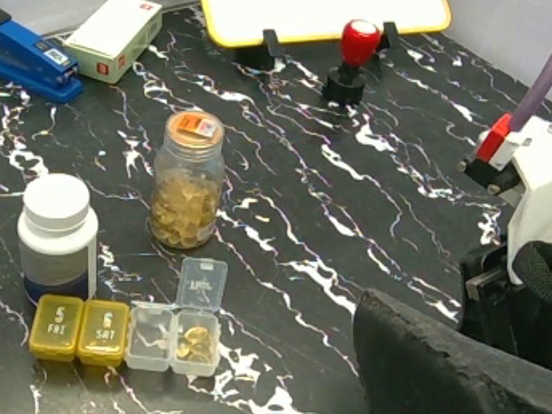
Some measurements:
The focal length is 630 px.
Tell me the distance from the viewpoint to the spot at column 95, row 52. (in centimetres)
Its depth is about 58.0 cm.
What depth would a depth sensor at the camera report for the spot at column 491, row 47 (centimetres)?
Estimated at 82.1 cm.
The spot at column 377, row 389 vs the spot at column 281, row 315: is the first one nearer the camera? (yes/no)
Yes
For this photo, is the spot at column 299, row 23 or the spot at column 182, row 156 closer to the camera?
The nearer one is the spot at column 182, row 156.
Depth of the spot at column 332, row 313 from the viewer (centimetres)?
Approximately 45.4 cm.
